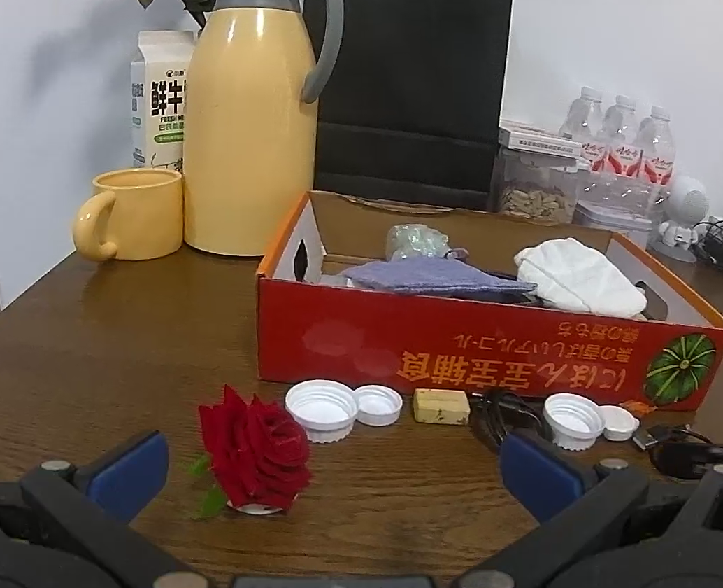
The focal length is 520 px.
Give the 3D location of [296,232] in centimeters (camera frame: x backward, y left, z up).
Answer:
(-41.3, 5.1, 4.9)

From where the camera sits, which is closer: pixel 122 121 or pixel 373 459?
pixel 373 459

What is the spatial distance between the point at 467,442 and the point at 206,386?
0.532 ft

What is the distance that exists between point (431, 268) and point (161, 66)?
0.38 m

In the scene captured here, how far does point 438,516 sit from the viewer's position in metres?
0.23

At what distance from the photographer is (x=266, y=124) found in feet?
1.54

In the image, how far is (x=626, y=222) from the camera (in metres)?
0.64

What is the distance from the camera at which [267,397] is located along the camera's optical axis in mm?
309

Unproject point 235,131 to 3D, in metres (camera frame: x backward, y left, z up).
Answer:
(-0.466, 0.117, 0.153)

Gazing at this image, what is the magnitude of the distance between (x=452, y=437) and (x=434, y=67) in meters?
0.46

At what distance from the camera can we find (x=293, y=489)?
0.21 meters

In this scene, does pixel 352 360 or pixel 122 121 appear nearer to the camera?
pixel 352 360

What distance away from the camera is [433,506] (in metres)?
0.24

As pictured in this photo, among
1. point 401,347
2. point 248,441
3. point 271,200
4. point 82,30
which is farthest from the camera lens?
point 82,30

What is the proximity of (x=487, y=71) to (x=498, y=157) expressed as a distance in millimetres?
111

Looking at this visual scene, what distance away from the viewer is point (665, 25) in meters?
0.65

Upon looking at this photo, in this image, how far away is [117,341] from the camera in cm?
34.9

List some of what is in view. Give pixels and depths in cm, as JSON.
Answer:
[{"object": "worktop", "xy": [59, 339], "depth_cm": 33.9}, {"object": "red rose", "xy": [256, 454], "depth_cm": 20.2}]
